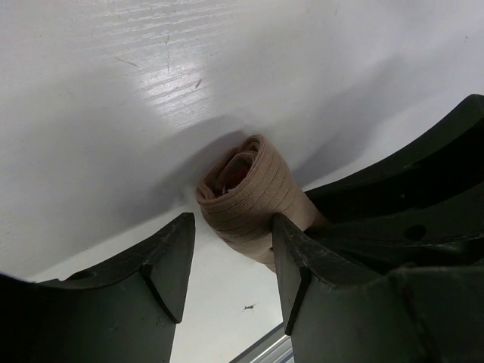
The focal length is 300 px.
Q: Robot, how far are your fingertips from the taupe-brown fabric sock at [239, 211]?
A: 13 mm
